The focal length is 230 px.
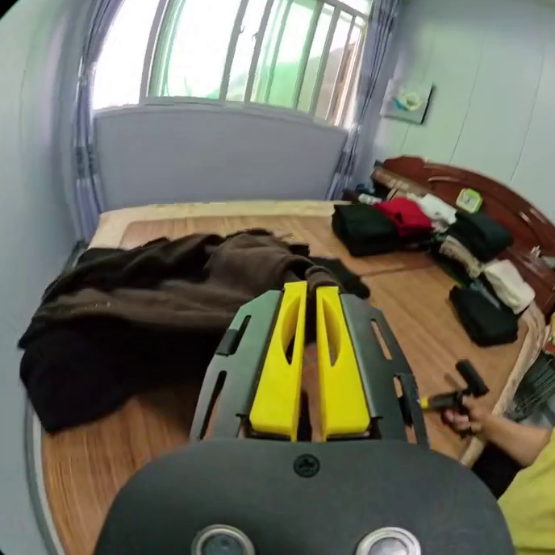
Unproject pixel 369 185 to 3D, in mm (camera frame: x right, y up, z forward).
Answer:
(1083, 1126, 2497)

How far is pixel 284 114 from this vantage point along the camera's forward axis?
2004 millimetres

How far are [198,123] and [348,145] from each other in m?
1.73

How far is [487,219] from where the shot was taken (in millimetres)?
1035

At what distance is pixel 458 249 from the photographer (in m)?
1.12

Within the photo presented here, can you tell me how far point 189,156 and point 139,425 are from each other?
82.38 inches

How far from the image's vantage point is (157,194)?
1.91 meters

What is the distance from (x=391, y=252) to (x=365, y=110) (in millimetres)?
2101

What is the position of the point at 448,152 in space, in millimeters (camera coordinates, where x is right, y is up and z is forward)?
(1592, 1247, 1605)

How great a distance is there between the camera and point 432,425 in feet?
1.40

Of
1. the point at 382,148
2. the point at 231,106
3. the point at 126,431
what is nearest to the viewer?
the point at 126,431

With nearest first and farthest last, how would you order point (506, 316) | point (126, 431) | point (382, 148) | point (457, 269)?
point (126, 431)
point (506, 316)
point (457, 269)
point (382, 148)

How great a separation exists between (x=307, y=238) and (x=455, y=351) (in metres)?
0.91

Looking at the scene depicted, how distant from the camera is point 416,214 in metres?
1.23

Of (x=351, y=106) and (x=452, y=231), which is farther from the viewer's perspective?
(x=351, y=106)

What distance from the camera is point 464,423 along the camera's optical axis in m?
0.38

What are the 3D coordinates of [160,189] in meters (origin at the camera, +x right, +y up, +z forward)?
(-1.100, 0.808, 1.901)

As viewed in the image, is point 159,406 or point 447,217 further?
point 447,217

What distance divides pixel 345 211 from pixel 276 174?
1.37 meters

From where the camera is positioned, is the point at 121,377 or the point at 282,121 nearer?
the point at 121,377

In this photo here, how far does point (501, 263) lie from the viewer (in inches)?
36.77

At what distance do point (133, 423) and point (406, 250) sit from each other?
1.59 metres

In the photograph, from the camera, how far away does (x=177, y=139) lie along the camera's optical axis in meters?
1.73
